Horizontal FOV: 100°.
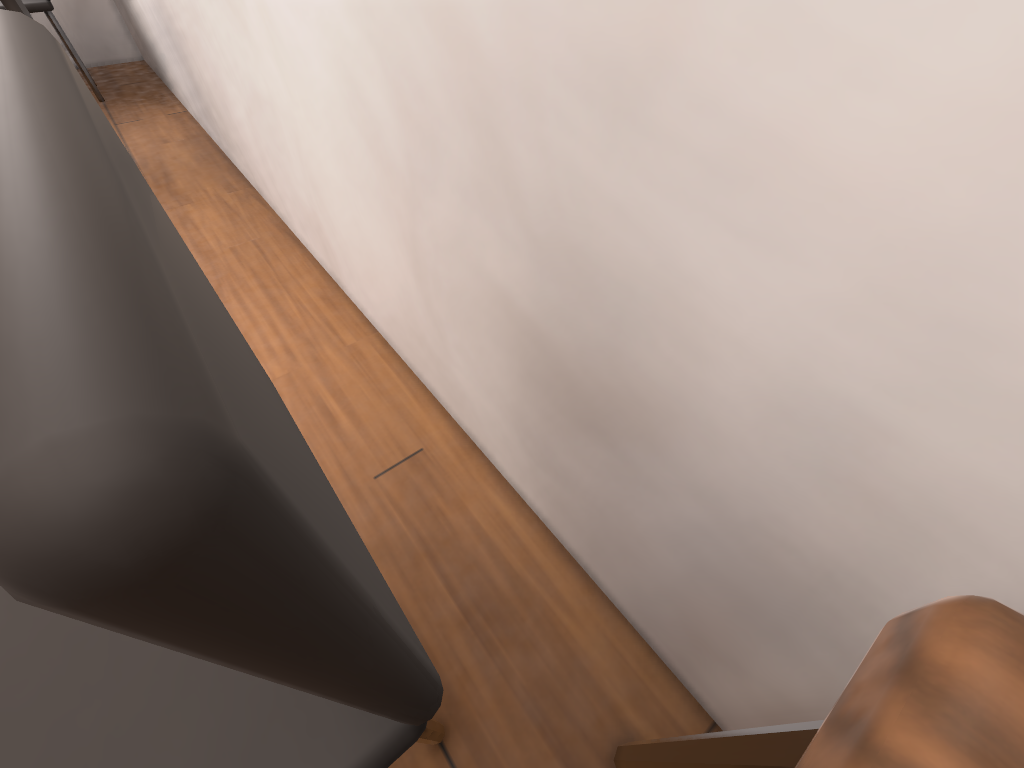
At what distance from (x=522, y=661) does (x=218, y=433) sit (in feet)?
2.771

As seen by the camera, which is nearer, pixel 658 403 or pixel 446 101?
pixel 658 403

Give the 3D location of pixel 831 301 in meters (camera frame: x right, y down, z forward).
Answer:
(0.204, -0.053, 0.277)

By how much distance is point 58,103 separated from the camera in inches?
6.93

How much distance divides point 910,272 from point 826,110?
3.91 inches

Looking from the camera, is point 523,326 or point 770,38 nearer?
point 770,38

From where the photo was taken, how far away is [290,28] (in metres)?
0.762

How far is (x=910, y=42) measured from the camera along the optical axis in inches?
7.83

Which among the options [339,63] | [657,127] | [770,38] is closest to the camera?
[770,38]

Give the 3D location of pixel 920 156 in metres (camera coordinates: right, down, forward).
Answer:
(0.201, -0.112, 0.214)

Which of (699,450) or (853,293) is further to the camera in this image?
(699,450)

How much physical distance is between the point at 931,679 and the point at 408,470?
94.7 centimetres

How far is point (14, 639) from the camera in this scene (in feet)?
1.268

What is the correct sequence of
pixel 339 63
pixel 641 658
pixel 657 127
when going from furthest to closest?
1. pixel 641 658
2. pixel 339 63
3. pixel 657 127

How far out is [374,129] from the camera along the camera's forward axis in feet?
2.250

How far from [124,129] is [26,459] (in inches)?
131.73

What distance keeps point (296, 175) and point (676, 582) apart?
1.351 metres

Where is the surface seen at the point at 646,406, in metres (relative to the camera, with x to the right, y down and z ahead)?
(0.147, 0.025, 0.474)

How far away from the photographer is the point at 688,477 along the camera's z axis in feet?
1.555

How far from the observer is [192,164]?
81.54 inches

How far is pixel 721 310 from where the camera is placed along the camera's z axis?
1.127ft

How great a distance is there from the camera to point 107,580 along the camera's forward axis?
0.223 feet

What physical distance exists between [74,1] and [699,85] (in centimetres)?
460.2
